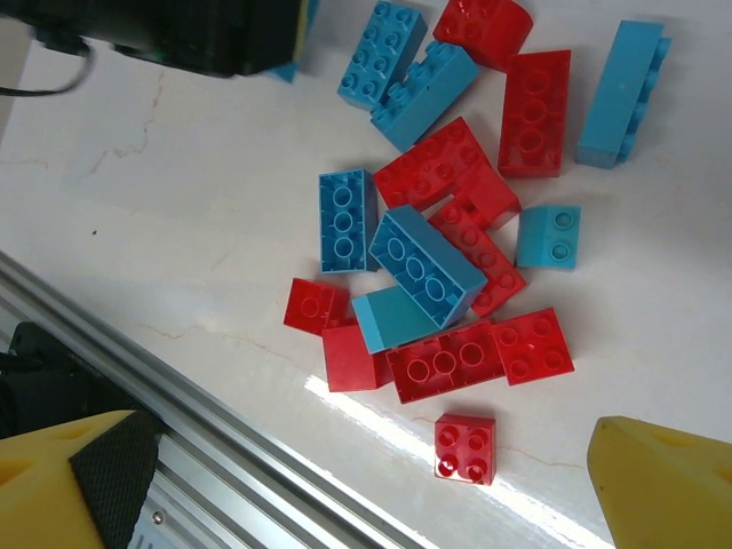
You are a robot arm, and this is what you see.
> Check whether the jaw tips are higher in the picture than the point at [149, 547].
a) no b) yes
b)
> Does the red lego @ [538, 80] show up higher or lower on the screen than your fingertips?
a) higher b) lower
a)
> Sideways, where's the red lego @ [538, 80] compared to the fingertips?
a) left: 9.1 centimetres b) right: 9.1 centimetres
b)
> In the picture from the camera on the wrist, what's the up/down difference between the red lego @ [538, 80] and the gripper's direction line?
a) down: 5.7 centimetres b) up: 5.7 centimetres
b)
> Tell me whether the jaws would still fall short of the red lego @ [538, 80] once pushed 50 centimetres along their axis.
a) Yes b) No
b)
